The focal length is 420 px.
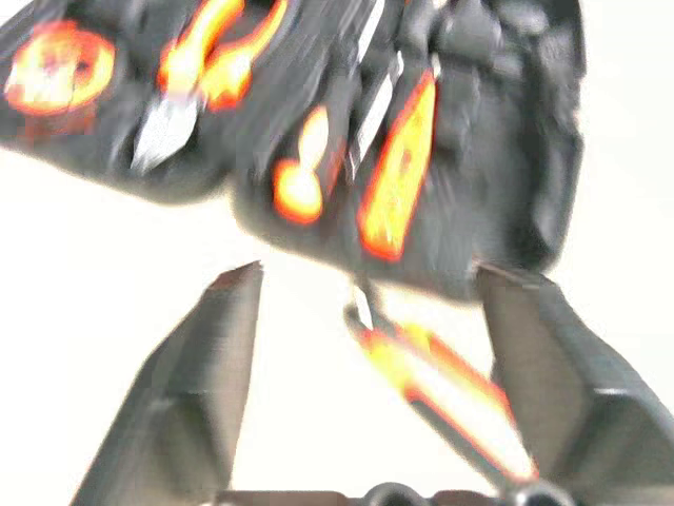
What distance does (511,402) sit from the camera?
79 millimetres

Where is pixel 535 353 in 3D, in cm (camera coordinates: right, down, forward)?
(3.4, 1.7, 7.1)

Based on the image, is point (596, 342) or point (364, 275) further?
point (364, 275)

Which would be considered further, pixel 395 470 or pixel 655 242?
pixel 655 242

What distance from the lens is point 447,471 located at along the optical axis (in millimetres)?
147

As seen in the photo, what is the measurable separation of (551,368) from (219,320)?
55 mm

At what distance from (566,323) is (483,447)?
3.94 inches

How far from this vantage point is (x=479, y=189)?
0.157 m

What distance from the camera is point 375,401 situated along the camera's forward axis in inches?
5.56

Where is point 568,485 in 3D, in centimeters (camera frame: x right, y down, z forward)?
(3.7, 3.6, 6.5)

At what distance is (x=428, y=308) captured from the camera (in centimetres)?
14.7

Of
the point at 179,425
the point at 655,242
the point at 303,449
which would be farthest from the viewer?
the point at 655,242

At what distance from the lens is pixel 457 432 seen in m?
0.147

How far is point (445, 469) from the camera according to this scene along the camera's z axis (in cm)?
14.7

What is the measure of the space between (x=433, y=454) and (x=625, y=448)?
96mm

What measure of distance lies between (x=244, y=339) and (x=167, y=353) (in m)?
0.016

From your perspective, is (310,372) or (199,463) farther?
(310,372)

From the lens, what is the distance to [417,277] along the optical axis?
0.147 meters

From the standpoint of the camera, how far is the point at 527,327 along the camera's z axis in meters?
0.075

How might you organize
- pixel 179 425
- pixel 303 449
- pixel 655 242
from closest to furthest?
pixel 179 425 < pixel 303 449 < pixel 655 242

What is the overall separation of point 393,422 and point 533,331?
0.084m

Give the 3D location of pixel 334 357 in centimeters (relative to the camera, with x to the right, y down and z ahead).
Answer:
(0.0, 3.4, 13.8)

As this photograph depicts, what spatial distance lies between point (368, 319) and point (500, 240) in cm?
5.9
